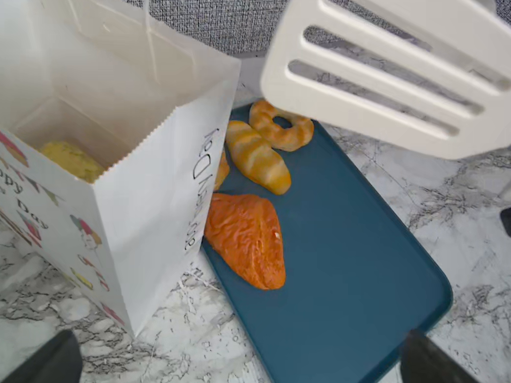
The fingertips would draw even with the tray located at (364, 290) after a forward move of 23.5 centimeters.
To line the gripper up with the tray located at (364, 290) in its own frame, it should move 16.3 centimeters to the right and 23.0 centimeters down.
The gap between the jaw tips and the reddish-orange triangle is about 28.3 centimeters.
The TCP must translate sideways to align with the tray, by 16.3 centimeters to the right.
